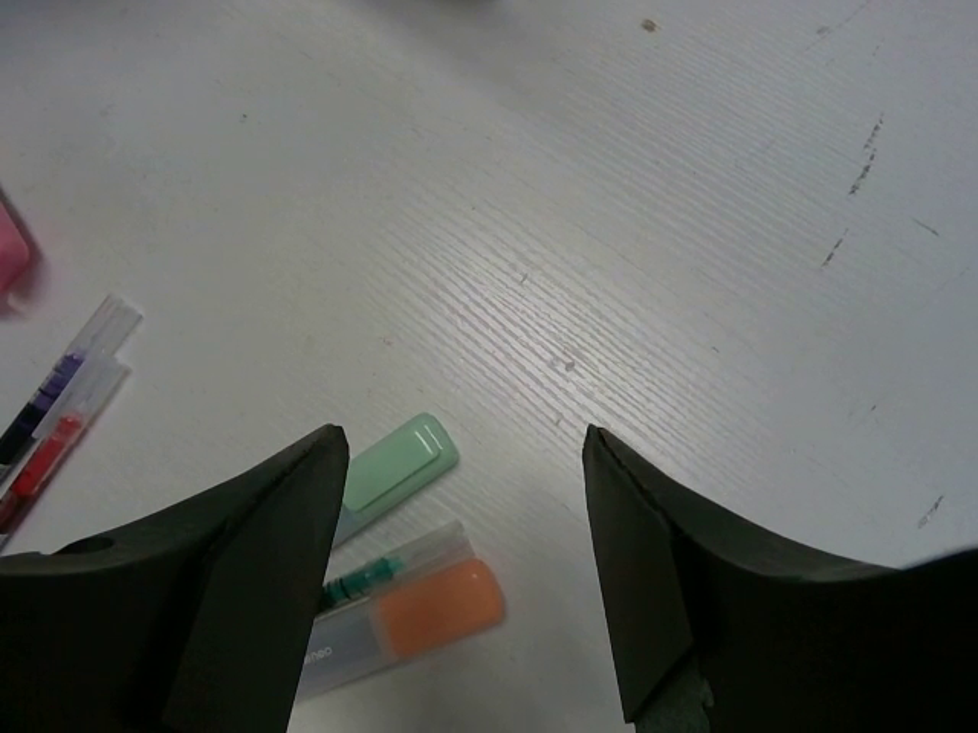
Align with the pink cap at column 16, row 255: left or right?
Left
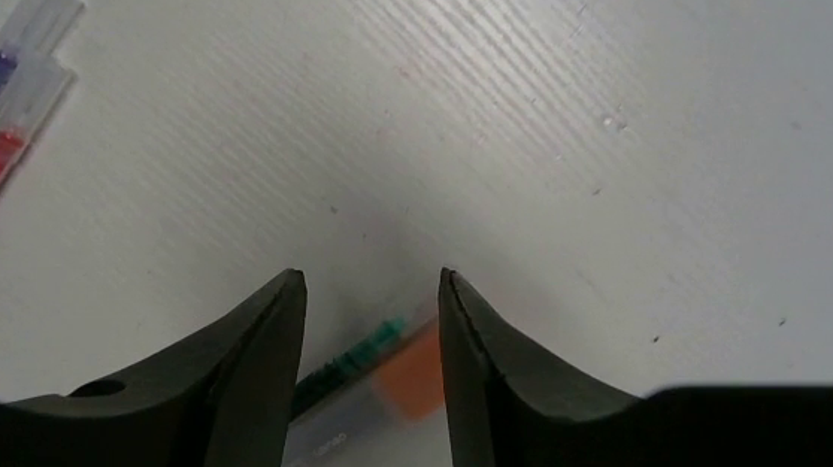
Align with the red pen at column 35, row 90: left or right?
Left
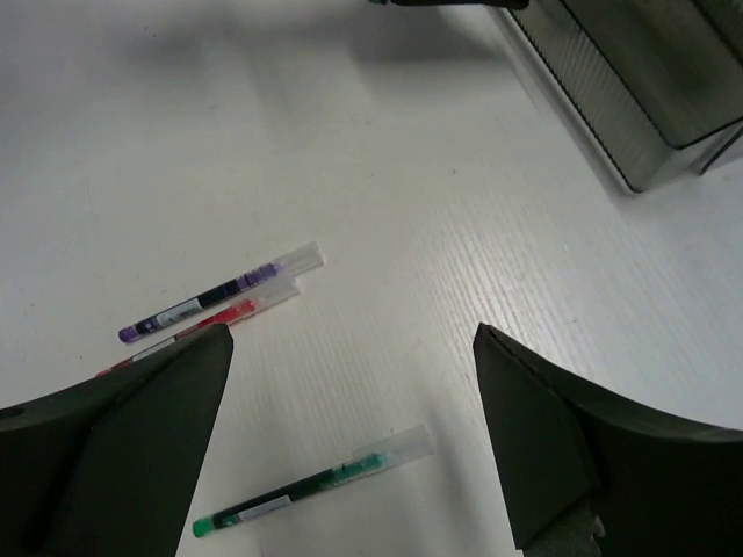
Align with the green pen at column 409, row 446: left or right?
Right
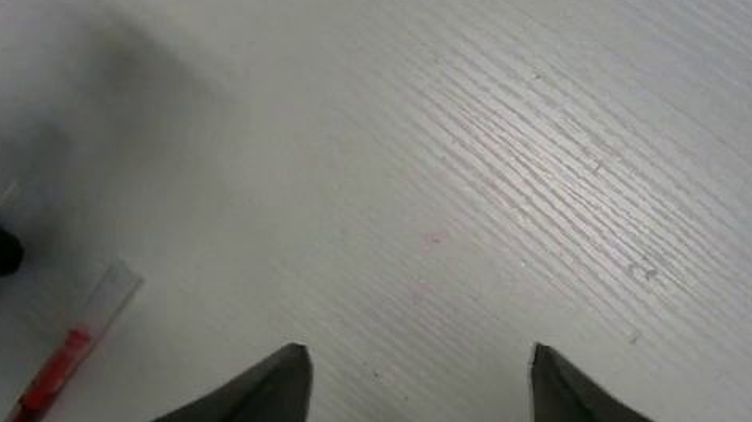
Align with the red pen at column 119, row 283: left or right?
Left
